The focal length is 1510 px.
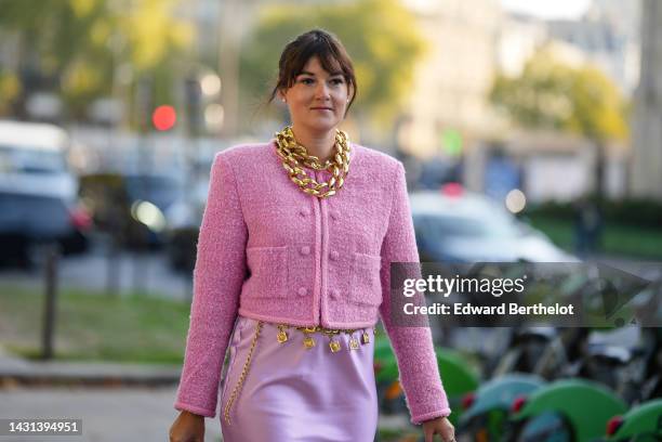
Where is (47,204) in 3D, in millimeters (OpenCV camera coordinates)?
(-3973, -235, 21188)

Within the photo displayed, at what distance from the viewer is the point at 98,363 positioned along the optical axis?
464 inches

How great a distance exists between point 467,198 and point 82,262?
7200 mm

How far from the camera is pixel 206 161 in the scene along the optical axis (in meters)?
50.4

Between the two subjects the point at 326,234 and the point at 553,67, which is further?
the point at 553,67

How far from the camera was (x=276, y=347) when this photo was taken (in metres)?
3.76

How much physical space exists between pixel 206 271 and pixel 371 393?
0.52m

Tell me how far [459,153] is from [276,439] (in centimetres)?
5037

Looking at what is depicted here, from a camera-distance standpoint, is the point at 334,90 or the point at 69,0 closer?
the point at 334,90

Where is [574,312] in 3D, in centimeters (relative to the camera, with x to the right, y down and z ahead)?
(88, 33, 549)

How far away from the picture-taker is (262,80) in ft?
14.6

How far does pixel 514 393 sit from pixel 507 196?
110 feet

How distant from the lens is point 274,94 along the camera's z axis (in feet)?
13.4

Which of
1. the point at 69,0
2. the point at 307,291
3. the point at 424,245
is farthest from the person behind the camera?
the point at 69,0

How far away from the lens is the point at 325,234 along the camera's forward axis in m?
3.82

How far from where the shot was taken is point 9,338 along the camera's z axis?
1316 cm

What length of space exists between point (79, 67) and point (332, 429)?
2588 inches

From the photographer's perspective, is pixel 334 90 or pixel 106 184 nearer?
pixel 334 90

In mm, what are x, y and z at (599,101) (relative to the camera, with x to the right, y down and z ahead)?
(12038, -5353, 67812)

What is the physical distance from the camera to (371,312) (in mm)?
3906

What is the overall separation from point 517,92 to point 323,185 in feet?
218

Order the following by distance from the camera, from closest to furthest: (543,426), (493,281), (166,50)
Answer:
(493,281)
(543,426)
(166,50)

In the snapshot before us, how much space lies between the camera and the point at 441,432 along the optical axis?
3939 mm
